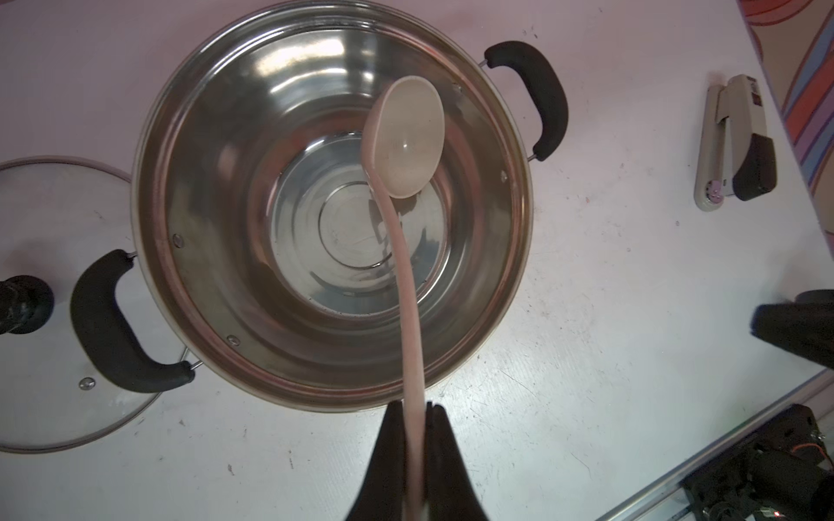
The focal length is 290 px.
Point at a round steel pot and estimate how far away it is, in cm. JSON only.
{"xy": [259, 230], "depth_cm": 27.7}
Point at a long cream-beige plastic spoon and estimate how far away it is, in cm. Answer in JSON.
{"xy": [404, 131], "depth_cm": 24.3}
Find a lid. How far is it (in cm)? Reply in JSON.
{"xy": [76, 413], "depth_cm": 26.8}
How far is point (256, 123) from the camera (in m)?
0.236
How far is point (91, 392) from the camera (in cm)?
27.0
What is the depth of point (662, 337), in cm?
36.0
